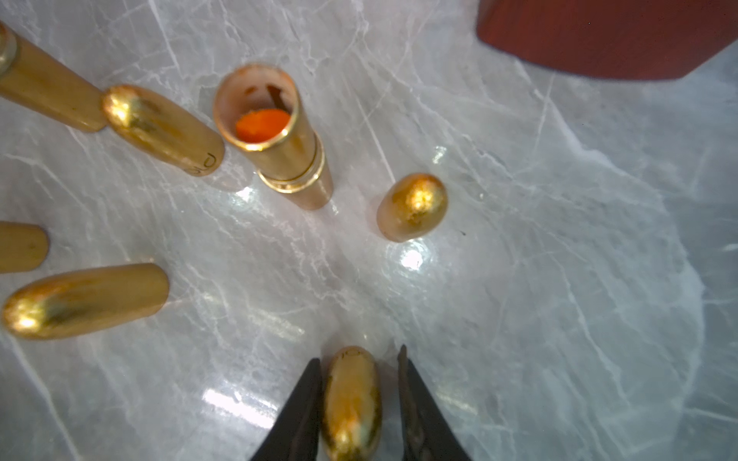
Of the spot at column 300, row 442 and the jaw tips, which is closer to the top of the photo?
the jaw tips
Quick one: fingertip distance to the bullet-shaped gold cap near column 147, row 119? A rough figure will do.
~10 centimetres
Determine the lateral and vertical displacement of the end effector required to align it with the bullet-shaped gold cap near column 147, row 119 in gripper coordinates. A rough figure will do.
6 centimetres left, then 8 centimetres up
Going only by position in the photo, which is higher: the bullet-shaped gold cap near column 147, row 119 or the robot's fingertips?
the bullet-shaped gold cap near column 147, row 119
